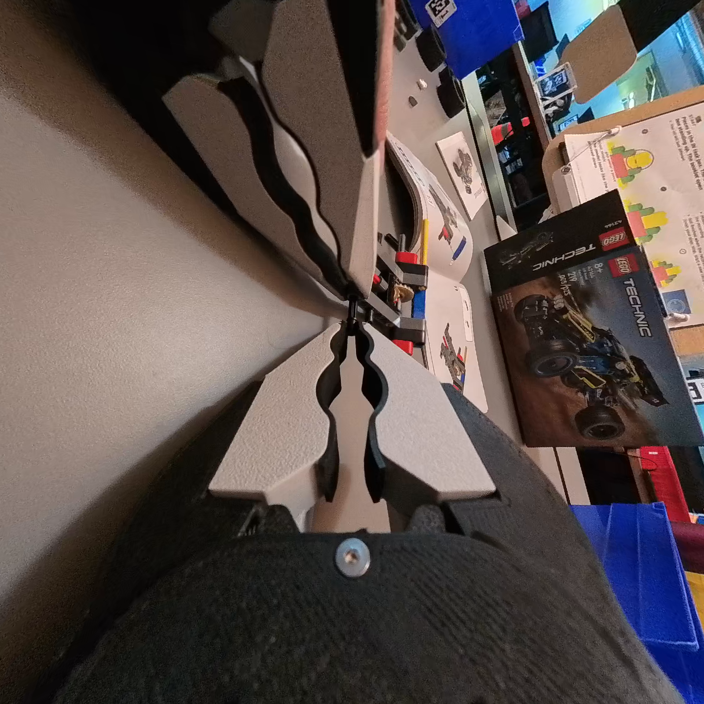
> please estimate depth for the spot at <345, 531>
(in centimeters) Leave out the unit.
13.8
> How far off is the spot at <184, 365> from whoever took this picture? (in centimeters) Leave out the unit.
10.4
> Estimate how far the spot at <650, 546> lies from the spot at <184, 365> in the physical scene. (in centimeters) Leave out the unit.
43.7
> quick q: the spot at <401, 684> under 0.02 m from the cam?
no
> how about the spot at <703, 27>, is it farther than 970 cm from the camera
no
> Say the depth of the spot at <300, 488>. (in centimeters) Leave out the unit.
6.8
